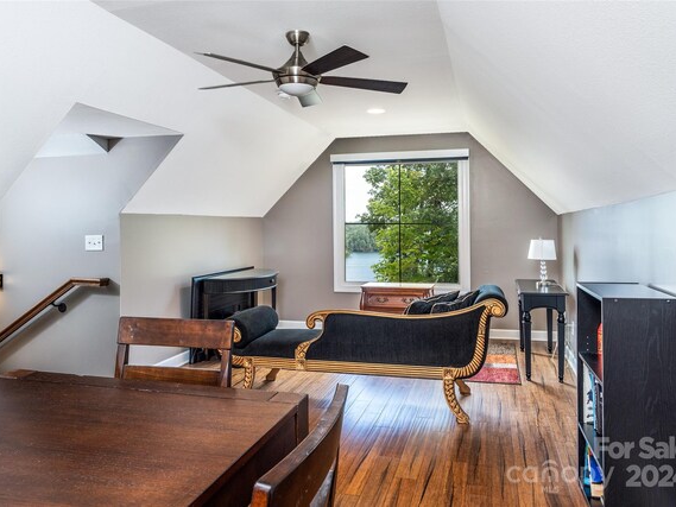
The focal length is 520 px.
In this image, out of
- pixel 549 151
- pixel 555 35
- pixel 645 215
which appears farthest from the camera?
pixel 549 151

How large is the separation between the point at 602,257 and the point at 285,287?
4.09m

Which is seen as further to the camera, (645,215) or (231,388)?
(645,215)

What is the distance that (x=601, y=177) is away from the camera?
2.65 meters

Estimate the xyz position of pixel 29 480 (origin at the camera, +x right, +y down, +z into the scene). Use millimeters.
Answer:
(-584, 429, 989)

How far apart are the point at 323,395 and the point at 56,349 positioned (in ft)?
7.57

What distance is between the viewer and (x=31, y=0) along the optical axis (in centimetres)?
217

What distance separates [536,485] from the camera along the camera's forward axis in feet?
8.40

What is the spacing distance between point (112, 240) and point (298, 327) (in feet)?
9.37

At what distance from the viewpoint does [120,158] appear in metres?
4.17

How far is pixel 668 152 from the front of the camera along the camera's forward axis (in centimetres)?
166

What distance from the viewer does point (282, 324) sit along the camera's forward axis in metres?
6.65

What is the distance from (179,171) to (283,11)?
208cm

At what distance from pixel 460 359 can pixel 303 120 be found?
290cm

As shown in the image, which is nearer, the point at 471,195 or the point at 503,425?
the point at 503,425

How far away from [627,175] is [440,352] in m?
1.65

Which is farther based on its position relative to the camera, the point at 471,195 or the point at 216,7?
the point at 471,195

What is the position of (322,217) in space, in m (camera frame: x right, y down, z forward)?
(-0.19, -0.44, 6.50)

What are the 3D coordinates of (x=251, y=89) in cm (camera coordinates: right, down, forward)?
(-66, -125, 400)

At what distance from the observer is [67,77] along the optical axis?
2690mm

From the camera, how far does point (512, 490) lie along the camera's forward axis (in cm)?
250

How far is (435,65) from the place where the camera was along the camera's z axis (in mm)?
3512

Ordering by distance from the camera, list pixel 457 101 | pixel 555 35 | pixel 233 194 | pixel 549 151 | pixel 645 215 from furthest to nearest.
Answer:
pixel 233 194 > pixel 457 101 > pixel 549 151 > pixel 645 215 > pixel 555 35
